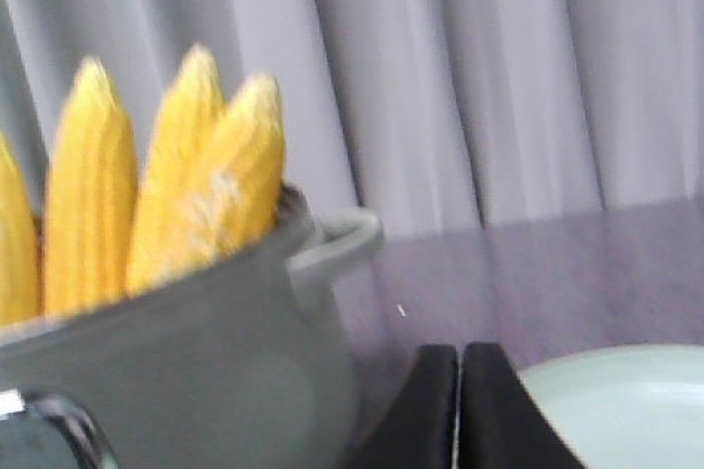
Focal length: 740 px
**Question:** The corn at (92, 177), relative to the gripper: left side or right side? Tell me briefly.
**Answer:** left

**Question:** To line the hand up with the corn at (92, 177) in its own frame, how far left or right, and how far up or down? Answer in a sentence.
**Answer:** It's 20.3 cm left and 5.8 cm down in the gripper's frame.

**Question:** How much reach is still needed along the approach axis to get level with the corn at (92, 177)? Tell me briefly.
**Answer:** About 29.7 cm, forward only.

